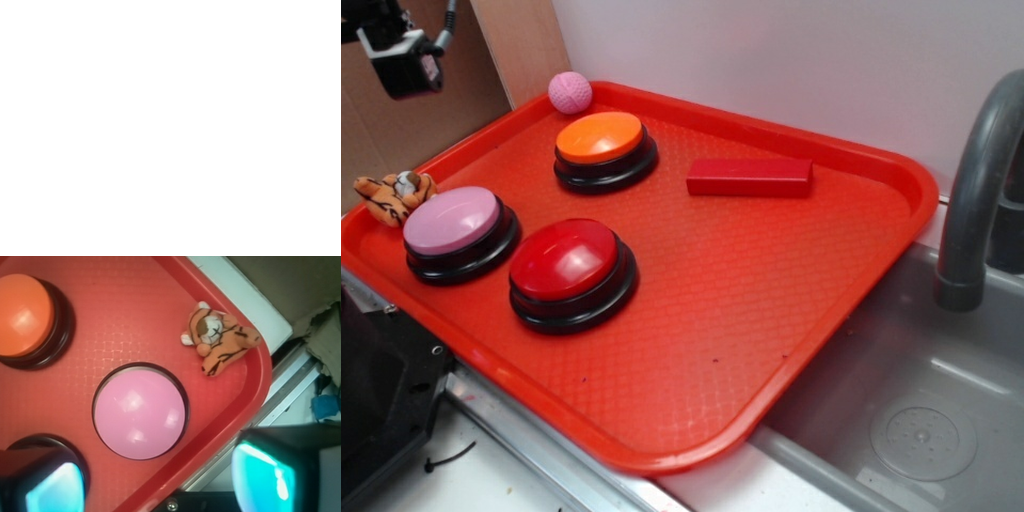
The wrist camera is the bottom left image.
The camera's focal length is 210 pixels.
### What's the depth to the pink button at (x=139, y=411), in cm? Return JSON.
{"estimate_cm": 15.9}

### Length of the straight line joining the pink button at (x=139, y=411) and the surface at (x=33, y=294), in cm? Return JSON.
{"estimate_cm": 12.8}

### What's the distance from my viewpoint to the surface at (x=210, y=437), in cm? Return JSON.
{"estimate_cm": 18.9}

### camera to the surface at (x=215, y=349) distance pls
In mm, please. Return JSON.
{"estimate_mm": 179}

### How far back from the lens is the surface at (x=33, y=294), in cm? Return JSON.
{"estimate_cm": 15.5}

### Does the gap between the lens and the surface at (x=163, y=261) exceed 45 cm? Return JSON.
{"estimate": false}

